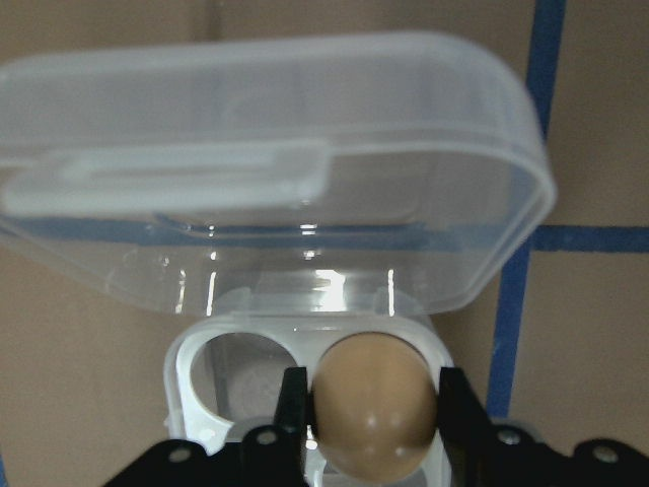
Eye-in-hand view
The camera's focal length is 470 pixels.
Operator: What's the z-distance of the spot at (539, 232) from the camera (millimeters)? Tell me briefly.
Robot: The camera sees the spot at (539, 232) at a depth of 179 mm.
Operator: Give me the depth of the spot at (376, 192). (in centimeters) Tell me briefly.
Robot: The distance from the camera to the spot at (376, 192) is 17.1 cm.
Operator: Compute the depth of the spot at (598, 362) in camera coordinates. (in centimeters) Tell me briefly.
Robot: From the lens, the spot at (598, 362) is about 19.3 cm away.
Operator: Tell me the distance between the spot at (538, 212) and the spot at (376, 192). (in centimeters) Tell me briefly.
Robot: The 3D distance between the spot at (538, 212) and the spot at (376, 192) comes to 6.2 cm.
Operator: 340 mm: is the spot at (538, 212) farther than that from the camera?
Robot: No
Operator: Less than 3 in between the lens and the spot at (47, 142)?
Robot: No
